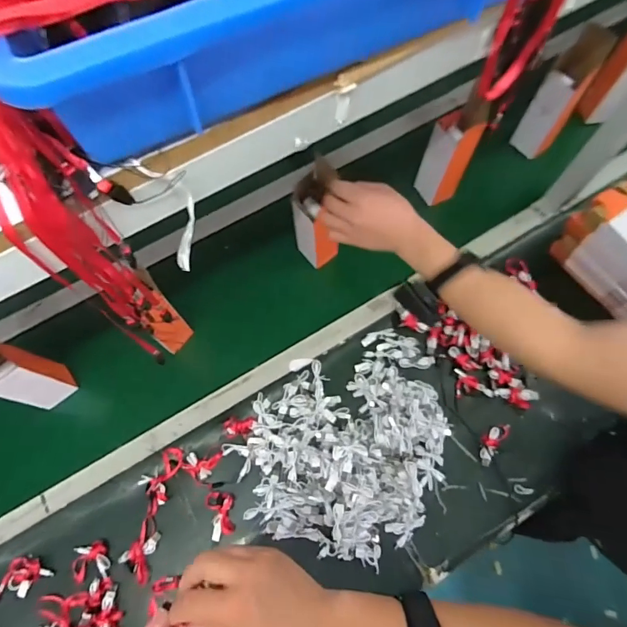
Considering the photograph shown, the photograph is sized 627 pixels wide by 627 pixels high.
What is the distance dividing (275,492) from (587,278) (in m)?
0.69

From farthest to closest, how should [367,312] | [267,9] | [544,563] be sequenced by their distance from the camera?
[544,563]
[367,312]
[267,9]

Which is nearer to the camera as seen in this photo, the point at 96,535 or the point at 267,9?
the point at 267,9

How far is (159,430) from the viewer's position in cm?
75.6

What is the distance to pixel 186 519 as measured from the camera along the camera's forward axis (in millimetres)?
687

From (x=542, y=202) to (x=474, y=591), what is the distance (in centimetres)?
128.9

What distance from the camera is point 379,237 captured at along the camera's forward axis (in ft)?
1.82

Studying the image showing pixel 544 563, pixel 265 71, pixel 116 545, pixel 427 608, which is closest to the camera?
pixel 265 71

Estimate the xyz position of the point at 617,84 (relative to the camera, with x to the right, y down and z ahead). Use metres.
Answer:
(0.630, -0.473, 0.913)

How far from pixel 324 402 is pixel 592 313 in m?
0.55

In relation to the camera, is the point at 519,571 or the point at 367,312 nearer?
the point at 367,312

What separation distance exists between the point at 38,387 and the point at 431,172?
829 millimetres

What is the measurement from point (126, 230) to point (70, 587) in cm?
64.6

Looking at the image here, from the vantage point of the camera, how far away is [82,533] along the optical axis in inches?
26.33

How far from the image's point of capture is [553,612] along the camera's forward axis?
1.36 m

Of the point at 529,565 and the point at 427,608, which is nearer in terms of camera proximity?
the point at 427,608

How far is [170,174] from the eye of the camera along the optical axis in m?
0.29

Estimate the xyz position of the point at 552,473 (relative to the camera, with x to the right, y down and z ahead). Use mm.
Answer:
(408, 276, 727)

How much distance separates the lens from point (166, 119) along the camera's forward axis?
25.0 cm

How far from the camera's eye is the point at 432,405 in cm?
72.7

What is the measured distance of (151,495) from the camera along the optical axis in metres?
0.69

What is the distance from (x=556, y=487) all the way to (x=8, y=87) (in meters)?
0.86

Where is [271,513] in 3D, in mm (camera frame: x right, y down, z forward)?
(-67, 321, 660)
